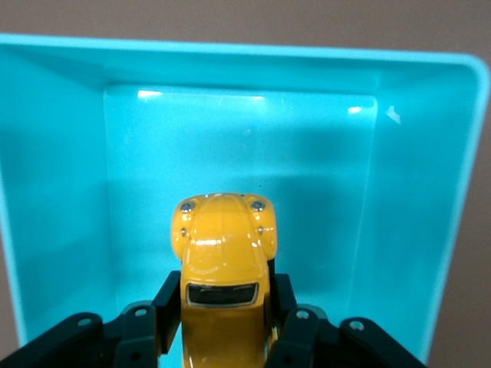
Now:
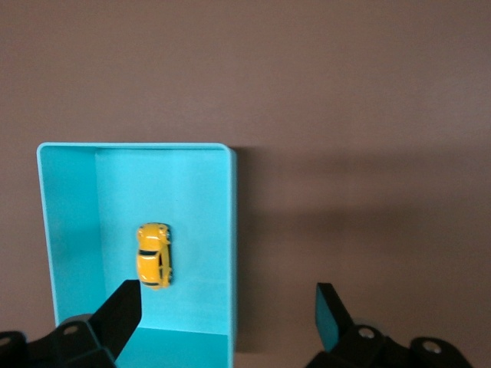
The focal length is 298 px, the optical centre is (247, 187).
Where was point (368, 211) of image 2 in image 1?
out of view
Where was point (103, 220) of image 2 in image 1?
[116, 218]
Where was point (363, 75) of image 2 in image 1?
out of view
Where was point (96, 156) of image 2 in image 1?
[105, 96]
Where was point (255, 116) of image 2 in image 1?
[430, 32]
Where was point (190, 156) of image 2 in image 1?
[294, 103]
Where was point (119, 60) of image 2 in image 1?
out of view
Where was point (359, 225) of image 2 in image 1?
out of view
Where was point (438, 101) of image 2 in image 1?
out of view
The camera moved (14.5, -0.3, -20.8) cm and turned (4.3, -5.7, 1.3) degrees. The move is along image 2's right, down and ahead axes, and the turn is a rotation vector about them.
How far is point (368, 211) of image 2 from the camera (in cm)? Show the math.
Same point in image 1: out of view, so can't triangulate
Estimated depth ≈ 42.6 cm
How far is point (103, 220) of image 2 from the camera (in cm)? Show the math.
Same point in image 1: (116, 218)
Lens distortion: small
With the camera's turn undone = (116, 218) rotated by (-4.3, 5.7, -1.3) degrees = (150, 242)
Disparity in x = 150 − 103 = 47 px
Pixels from centre = 150 − 247 = -97 px
Depth = (focal length × move right − pixels from centre × move ahead) / disparity = (298 × 14.5 − (-97) × (-20.8)) / 47 = (4321 − 2017.6) / 47 = 2303.4 / 47 = 49.0 cm
